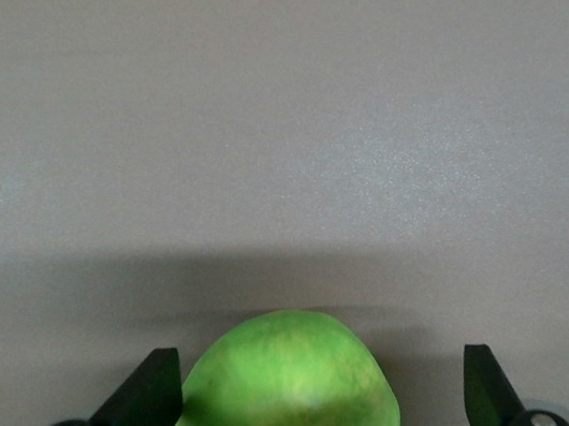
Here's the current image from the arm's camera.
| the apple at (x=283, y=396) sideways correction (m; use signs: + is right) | -0.01 |
